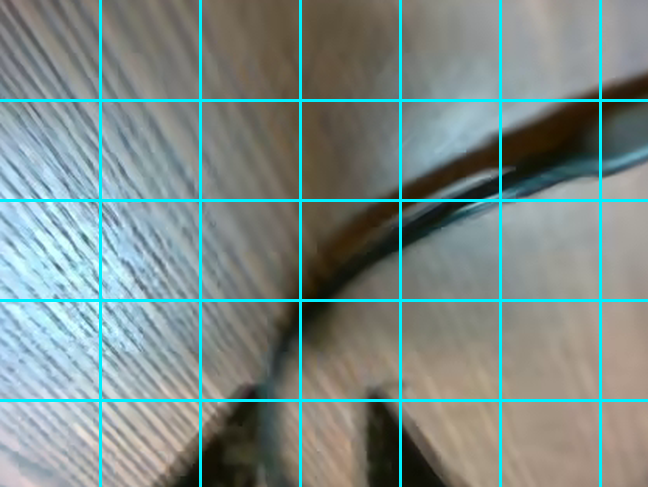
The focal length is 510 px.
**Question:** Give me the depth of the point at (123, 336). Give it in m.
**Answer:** Around 0.105 metres

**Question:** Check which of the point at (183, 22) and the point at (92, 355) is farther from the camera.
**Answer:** The point at (92, 355)

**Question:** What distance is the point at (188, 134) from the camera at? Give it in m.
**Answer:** Around 0.086 metres

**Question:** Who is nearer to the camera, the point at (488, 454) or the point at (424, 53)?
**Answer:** The point at (424, 53)

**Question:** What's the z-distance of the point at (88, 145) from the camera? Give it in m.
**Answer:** Around 0.086 metres

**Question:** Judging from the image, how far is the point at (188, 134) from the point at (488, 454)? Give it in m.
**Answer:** Around 0.109 metres

